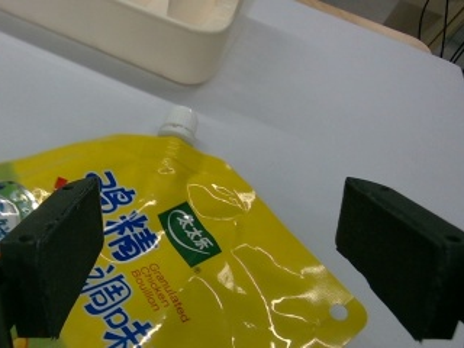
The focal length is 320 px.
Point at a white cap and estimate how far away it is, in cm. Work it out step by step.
Position in the image: (180, 125)
Edges: (166, 119), (195, 127)
Apparent span = √((195 − 166)² + (127 − 119)²) = 30 px
Physical span ≈ 1.7 cm
Depth = focal length × physical span / apparent span = 320 × 1.7 / 30 = 18.1 cm
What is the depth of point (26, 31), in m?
0.23
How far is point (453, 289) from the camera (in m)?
0.06
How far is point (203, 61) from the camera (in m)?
0.20
